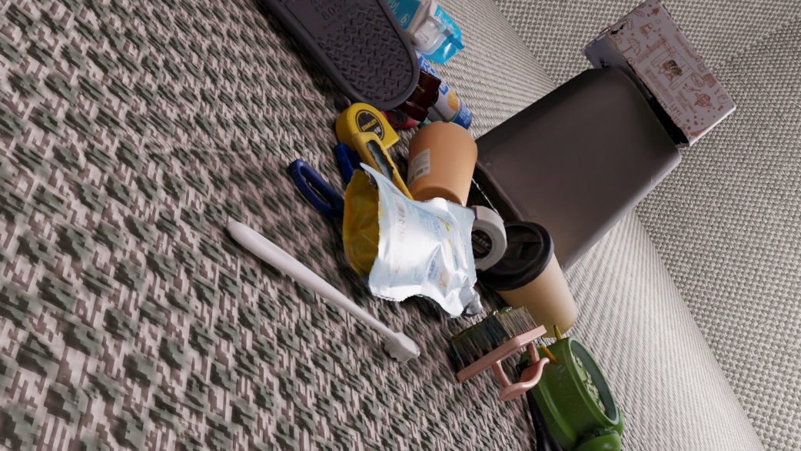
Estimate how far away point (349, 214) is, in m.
0.588
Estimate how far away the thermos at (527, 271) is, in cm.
80.9
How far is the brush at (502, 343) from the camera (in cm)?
65.1
